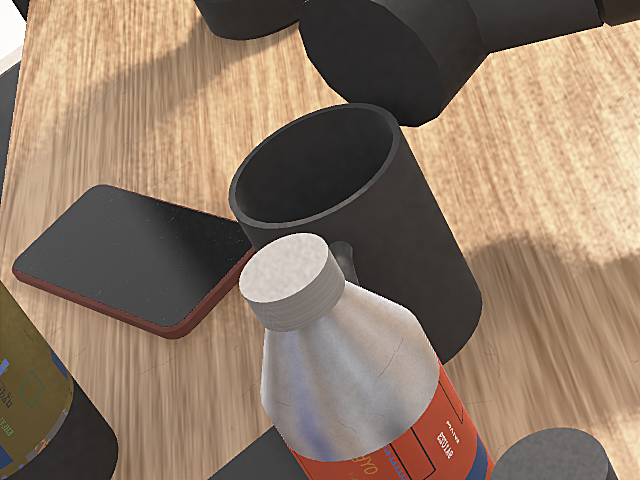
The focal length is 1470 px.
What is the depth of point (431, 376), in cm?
46.7
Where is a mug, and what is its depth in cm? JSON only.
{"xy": [368, 226], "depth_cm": 56.1}
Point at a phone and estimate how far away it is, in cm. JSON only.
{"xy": [138, 259], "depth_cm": 74.5}
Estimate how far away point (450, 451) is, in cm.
47.6
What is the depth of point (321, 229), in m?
0.56
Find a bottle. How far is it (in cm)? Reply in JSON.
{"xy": [353, 375], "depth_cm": 45.0}
